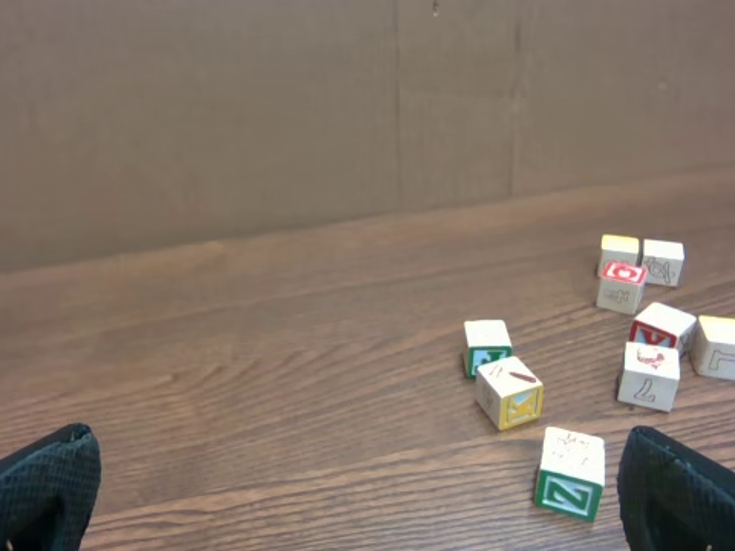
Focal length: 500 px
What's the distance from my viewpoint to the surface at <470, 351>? About 34.4 centimetres.
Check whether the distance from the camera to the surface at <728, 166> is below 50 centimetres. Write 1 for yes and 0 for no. 0
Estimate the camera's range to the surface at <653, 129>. About 64.7 centimetres.
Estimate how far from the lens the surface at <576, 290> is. About 44.7 centimetres.
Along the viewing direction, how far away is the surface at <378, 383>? About 35.9 centimetres.
